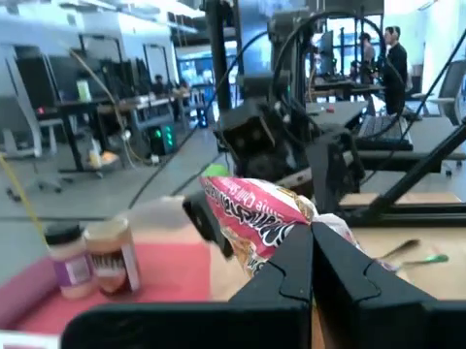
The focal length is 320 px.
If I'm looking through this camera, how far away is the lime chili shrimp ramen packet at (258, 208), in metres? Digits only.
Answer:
0.117
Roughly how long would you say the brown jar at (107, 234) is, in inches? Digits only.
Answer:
4.2
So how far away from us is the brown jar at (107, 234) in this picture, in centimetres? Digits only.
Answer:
42.6
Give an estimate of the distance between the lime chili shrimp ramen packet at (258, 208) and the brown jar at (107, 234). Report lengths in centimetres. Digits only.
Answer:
38.8
